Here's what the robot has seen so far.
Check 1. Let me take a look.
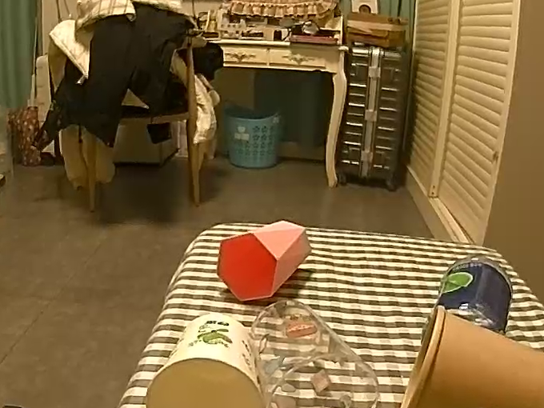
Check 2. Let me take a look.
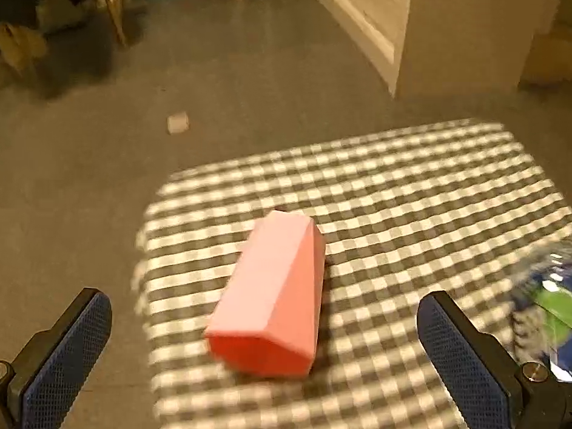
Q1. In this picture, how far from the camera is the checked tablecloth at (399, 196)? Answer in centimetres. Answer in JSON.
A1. {"value_cm": 30}

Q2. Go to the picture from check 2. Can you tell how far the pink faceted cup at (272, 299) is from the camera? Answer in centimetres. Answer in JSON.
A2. {"value_cm": 19}

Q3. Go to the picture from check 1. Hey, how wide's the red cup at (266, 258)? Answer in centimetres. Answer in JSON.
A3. {"value_cm": 6}

